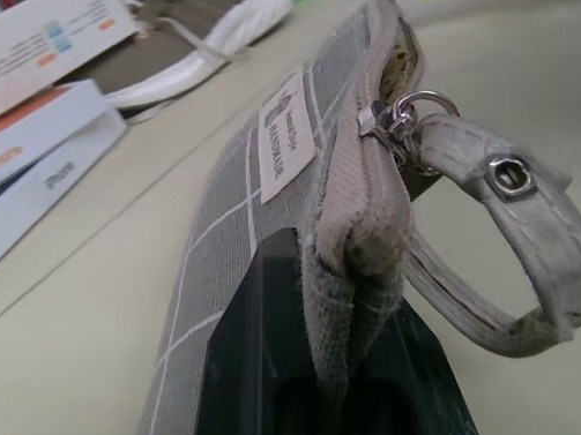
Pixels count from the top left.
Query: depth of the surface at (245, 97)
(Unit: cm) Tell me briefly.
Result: The depth of the surface at (245, 97) is 35.6 cm.
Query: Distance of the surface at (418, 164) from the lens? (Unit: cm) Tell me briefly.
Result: Relative to the camera, the surface at (418, 164) sits at a depth of 7.0 cm.
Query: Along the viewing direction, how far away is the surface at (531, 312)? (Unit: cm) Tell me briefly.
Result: The z-distance from the camera to the surface at (531, 312) is 6.6 cm.
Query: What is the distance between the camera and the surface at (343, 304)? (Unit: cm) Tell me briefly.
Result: Relative to the camera, the surface at (343, 304) sits at a depth of 5.8 cm.
